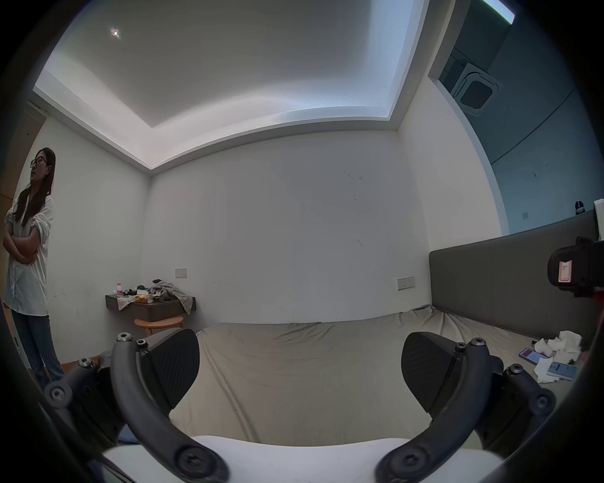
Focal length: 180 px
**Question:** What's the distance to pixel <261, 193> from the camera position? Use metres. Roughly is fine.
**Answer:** 1.63 metres.

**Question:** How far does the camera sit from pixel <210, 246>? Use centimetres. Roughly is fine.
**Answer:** 161 centimetres, roughly.

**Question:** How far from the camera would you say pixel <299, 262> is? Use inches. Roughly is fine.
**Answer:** 60 inches, roughly.

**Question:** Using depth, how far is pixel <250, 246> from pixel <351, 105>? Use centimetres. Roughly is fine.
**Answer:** Around 194 centimetres.

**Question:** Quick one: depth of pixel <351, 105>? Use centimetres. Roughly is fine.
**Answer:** About 163 centimetres.

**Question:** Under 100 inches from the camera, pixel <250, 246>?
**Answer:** Yes.

